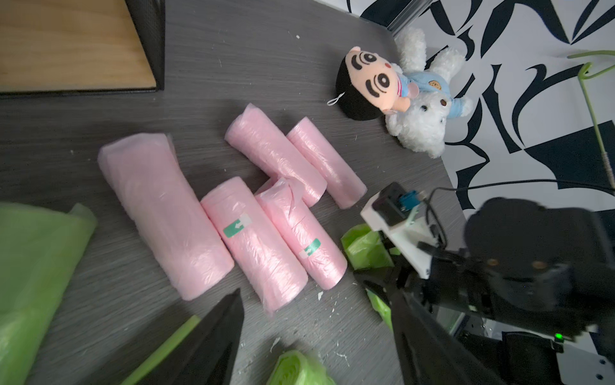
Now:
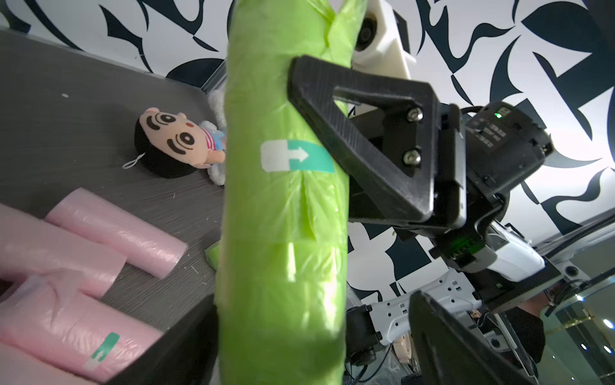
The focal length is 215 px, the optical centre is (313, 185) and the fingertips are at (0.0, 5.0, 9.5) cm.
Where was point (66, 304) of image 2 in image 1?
[296, 205]
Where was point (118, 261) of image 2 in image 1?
[322, 184]
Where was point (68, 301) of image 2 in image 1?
[297, 203]
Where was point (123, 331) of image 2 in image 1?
[322, 240]
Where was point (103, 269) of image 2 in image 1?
[314, 187]
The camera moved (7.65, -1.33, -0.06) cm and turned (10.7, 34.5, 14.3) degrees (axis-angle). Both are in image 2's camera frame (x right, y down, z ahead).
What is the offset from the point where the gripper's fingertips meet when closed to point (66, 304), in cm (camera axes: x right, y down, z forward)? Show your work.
In image 1: (296, 205)
Lens distortion: small
Without the rotation = (296, 205) rotated by (-10.7, -34.5, -14.3) degrees = (150, 284)
Parallax in x = 150 − 66 = 84 px
Pixels from centre = 150 − 313 = -163 px
Depth = (focal length × move right − pixels from centre × move ahead) ÷ parallax = (215 × 7.65 − (-163) × (-0.06)) ÷ 84 = (1644.75 − 9.78) ÷ 84 = 1634.97 ÷ 84 = 19.5 cm
Right of the camera ≈ -22.4 cm
Down from the camera ≈ 10.2 cm
From the fingertips = (right, down, depth) − fingertips = (-22.4, 10.2, 19.5) − (0.0, 5.0, 9.5) = (-22.4, 5.2, 10.0) cm
Between the fingers? no
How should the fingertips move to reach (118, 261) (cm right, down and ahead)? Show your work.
In image 1: (322, 184)
Lens distortion: small
Without the rotation = (322, 184) rotated by (-10.7, -34.5, -14.3) degrees = (183, 245)
Parallax in x = 183 − 118 = 65 px
Pixels from centre = 183 − 313 = -130 px
Depth = (focal length × move right − pixels from centre × move ahead) ÷ parallax = (215 × 7.65 − (-130) × (-0.06)) ÷ 65 = (1644.75 − 7.8) ÷ 65 = 1636.95 ÷ 65 = 25.2 cm
Right of the camera ≈ -22.9 cm
Down from the camera ≈ 8.4 cm
From the fingertips = (right, down, depth) − fingertips = (-22.9, 8.4, 25.2) − (0.0, 5.0, 9.5) = (-22.9, 3.4, 15.7) cm
Between the fingers? no
